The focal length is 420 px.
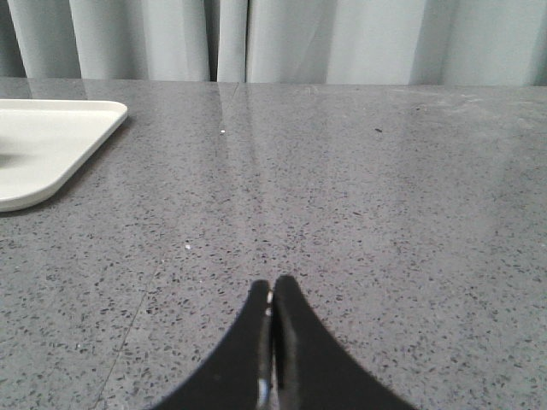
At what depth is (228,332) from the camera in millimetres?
85

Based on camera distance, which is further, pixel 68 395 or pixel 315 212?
pixel 315 212

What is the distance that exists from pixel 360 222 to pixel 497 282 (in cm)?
8.6

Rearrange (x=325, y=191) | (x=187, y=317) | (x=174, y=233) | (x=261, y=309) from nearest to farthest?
1. (x=261, y=309)
2. (x=187, y=317)
3. (x=174, y=233)
4. (x=325, y=191)

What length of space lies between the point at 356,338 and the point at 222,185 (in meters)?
0.17

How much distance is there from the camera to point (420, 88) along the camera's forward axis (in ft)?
1.90

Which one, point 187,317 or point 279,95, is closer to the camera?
point 187,317

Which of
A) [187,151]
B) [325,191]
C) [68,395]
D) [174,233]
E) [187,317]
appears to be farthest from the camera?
[187,151]

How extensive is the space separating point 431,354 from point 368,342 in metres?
0.03

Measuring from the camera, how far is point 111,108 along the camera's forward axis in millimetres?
460

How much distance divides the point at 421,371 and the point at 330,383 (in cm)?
13.5

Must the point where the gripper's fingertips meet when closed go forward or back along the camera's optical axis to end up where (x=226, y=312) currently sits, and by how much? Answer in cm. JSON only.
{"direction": "forward", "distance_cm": 9.3}

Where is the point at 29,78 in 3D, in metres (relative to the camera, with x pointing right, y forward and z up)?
(-0.345, 0.607, 0.167)

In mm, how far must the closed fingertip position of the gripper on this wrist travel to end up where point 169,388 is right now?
85

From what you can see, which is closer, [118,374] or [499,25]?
[118,374]

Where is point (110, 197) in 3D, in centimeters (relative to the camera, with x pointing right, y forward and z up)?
(-11.6, 30.7, -0.2)

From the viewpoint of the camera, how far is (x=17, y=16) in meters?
0.58

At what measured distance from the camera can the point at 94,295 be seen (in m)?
0.22

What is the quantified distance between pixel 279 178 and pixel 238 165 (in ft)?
0.14

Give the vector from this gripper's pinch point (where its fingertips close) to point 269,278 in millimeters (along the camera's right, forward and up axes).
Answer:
(-4, 114, -14)

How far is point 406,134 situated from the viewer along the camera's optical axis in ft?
1.39

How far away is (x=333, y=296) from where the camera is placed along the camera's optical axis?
0.718 ft

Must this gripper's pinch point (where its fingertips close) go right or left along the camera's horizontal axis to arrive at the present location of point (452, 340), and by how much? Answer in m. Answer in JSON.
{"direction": "right", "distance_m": 0.081}

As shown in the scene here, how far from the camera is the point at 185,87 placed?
1.869ft

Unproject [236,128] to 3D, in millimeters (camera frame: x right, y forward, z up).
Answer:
(-36, 437, 69)

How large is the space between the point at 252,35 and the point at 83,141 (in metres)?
0.29

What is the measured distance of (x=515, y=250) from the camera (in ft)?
0.84
